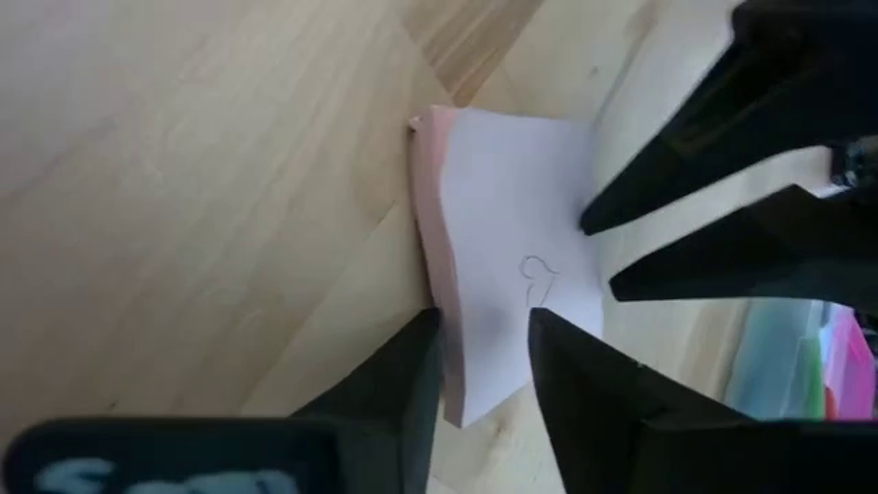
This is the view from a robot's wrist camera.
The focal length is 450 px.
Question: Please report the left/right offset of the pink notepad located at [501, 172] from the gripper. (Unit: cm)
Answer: Right: 0.4 cm.

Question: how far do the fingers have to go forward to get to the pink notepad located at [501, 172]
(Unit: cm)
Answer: 1.2 cm.

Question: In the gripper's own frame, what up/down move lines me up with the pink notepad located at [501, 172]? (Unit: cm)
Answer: Up: 3.5 cm.

